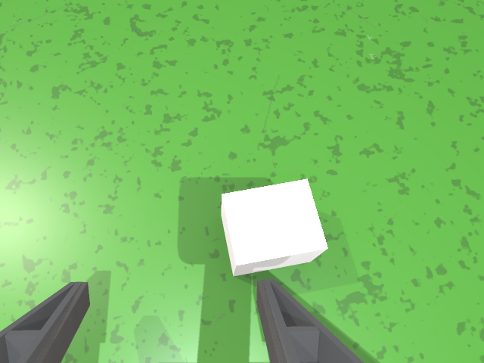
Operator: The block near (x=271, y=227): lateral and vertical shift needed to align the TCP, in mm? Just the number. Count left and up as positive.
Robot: (-31, +17)
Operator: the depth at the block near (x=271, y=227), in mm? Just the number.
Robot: 123
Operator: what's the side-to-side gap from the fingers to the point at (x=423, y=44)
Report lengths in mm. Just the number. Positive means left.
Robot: -113
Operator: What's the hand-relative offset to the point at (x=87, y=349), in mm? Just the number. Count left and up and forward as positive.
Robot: (+31, -28, +10)
